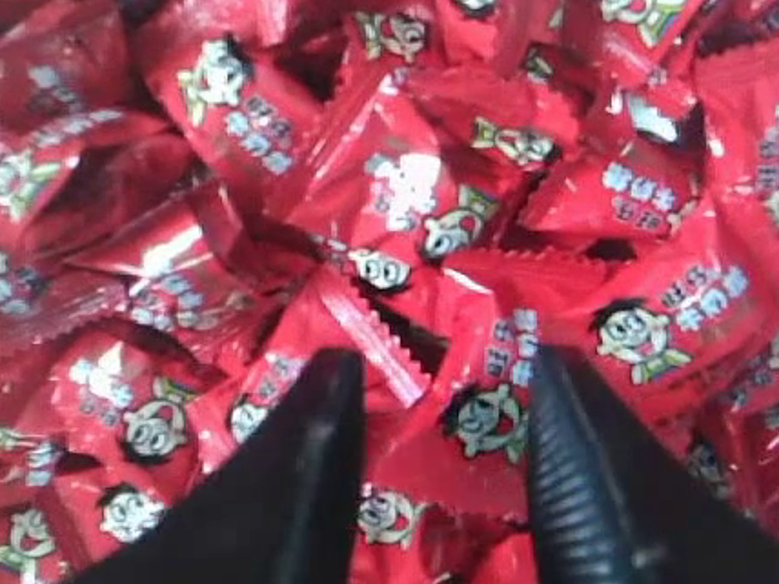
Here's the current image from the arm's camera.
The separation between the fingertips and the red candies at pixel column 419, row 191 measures four centimetres.
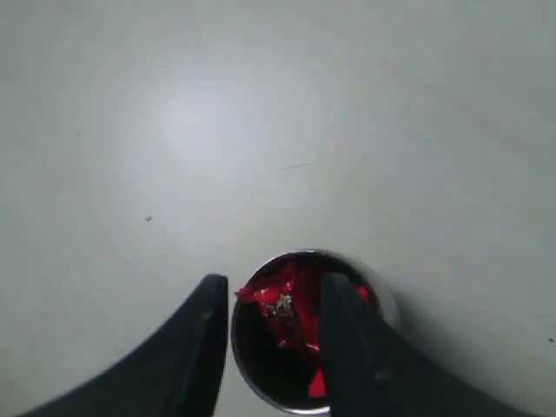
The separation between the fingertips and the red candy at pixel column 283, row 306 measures seven centimetres.
